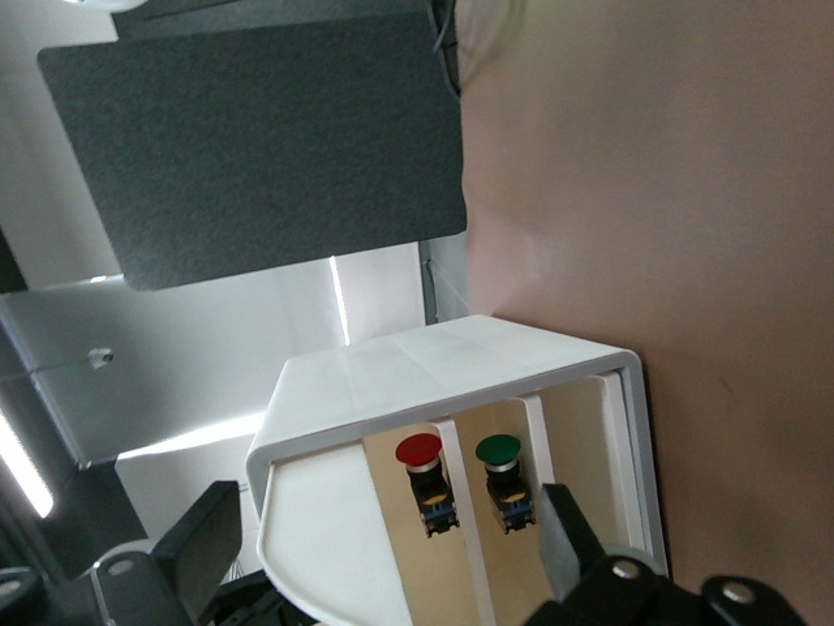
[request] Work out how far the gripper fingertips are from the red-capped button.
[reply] approximately 9.5 inches
